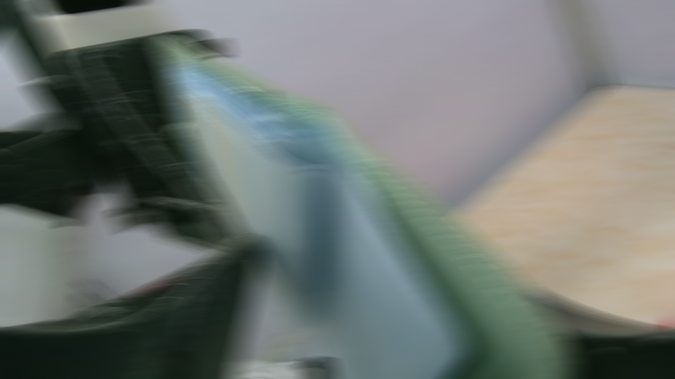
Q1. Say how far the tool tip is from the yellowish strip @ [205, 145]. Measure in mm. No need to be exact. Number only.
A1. 64

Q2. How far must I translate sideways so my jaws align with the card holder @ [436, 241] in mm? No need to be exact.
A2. 20 right

